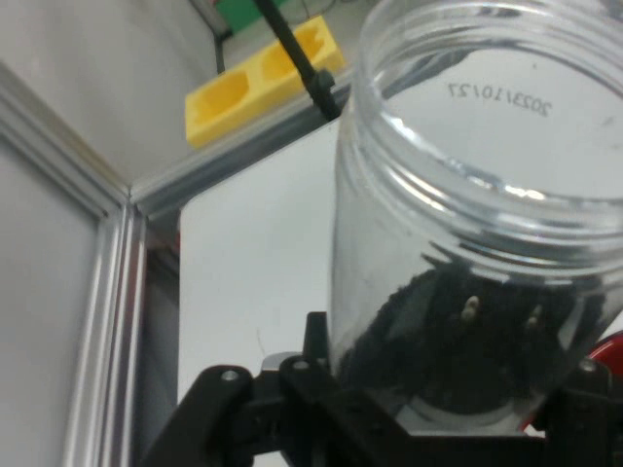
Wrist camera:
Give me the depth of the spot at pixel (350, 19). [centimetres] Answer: 241 cm
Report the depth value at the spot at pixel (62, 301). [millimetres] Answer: 834 mm
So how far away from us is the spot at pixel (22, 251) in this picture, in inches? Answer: 32 in
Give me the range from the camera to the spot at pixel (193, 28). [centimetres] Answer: 212 cm
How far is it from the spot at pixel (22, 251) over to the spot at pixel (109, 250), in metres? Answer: 0.14 m
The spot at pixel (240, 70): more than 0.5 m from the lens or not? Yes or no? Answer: Yes
